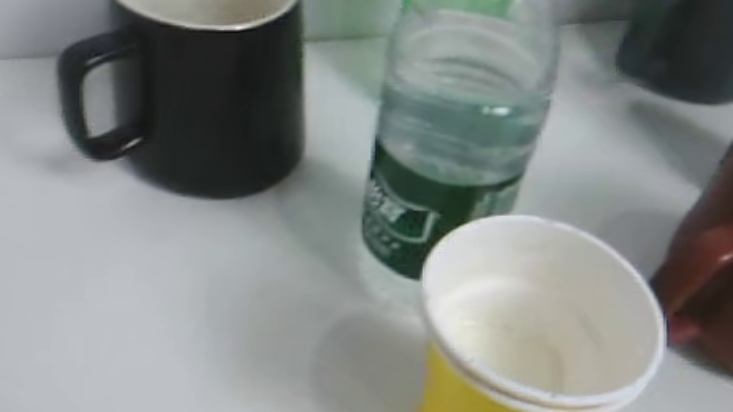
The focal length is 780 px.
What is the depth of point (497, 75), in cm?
25.0
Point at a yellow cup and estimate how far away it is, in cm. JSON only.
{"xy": [526, 354], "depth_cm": 26.0}
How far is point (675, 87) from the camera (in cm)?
45.7
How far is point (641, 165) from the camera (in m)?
0.418
